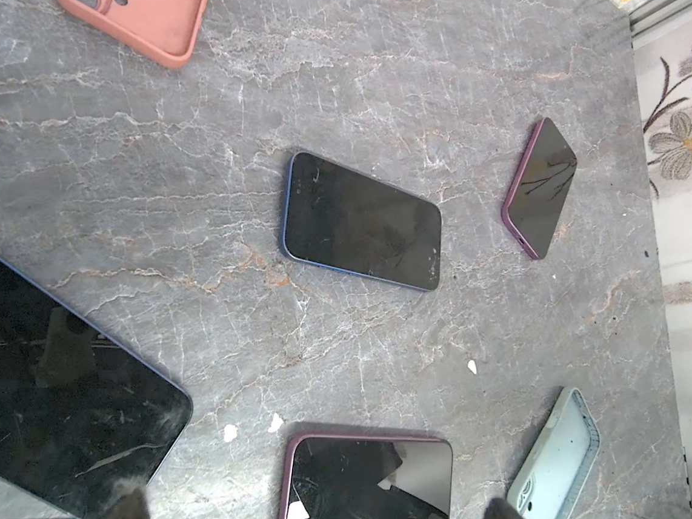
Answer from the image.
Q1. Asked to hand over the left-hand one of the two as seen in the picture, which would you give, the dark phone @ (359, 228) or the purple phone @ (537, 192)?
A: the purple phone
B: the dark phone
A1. B

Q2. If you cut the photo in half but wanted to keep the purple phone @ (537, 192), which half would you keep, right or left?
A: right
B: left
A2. A

